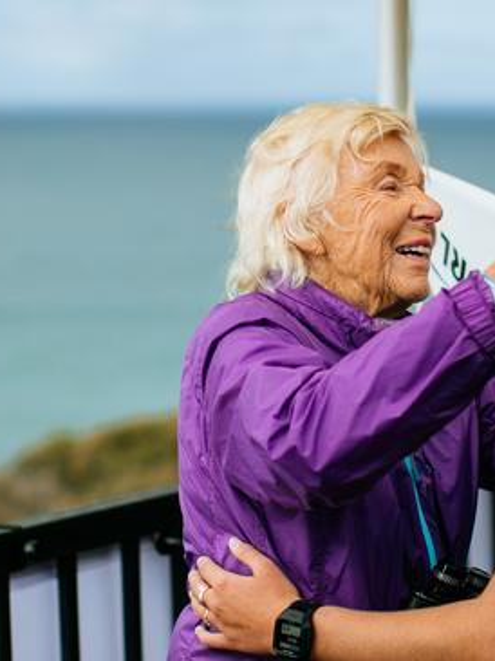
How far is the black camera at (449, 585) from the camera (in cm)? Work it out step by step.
Endpoints: (413, 592), (490, 575)
True size: about 7.3 cm
Size in the image = sqrt((490 - 413)^2 + (592 - 575)^2) = 79 px
Focal length: about 3070 px
Depth = focal length * true size / size in the image = 3070 * 7.3 / 79 = 283.7 cm
